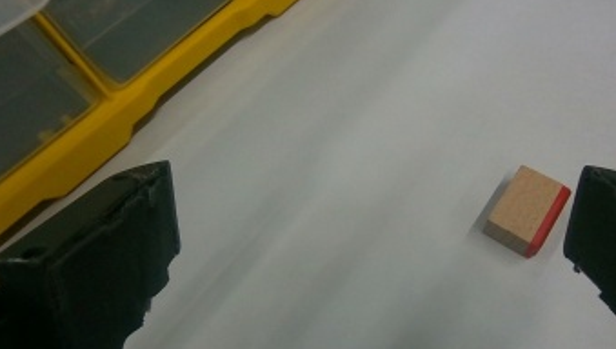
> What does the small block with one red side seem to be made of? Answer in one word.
Wood
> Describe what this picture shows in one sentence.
Two dark gripper jaws are spread apart over a white surface, with a small wooden block with a red side near the right jaw and part of a yellow case with see-through panels at the top left.
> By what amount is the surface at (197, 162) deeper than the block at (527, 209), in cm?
That's about 7.0cm.
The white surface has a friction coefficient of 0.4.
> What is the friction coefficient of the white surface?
The white surface has a friction coefficient of 0.4.
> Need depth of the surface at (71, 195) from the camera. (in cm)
Around 24.5cm.
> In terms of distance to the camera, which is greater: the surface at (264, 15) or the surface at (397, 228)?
The surface at (264, 15) lies farther out.
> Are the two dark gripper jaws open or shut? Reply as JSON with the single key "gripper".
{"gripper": "open"}
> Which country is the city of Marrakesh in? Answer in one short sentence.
Marrakesh is in Morocco.
